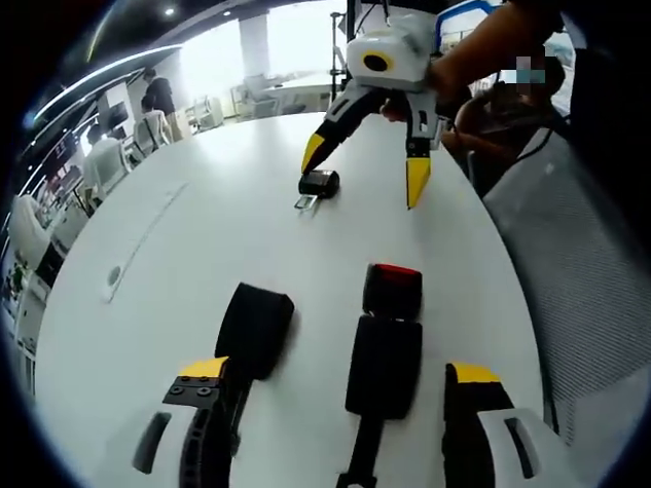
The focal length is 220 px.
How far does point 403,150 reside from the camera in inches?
15.64

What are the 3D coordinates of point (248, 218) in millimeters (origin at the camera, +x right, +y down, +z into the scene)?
(-104, -35, 280)

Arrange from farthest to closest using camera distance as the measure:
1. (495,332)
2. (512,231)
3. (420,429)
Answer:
(512,231) → (495,332) → (420,429)

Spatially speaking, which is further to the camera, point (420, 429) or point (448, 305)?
point (448, 305)

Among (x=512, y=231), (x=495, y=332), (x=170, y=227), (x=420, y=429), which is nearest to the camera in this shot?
(x=420, y=429)

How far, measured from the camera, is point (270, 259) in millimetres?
231

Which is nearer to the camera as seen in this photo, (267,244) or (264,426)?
(264,426)

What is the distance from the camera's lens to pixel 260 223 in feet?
0.886

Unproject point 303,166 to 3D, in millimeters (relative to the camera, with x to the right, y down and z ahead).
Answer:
(-25, -88, 237)

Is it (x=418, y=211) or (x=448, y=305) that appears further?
(x=418, y=211)

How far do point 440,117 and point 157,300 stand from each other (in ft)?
1.221

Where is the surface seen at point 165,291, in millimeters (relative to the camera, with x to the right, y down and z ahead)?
(-198, 53, 211)

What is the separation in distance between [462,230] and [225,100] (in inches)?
168.69

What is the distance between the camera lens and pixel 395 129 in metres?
0.487

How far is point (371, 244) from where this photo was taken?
0.770ft

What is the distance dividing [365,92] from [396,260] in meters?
0.186

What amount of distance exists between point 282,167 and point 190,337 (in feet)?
0.990

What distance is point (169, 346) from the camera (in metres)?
0.165

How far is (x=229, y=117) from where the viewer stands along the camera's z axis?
3.282 m

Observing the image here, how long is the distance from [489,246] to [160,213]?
0.533m

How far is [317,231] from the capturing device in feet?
0.830

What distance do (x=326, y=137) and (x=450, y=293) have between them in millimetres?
209

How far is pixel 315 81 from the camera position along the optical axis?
1.756 m
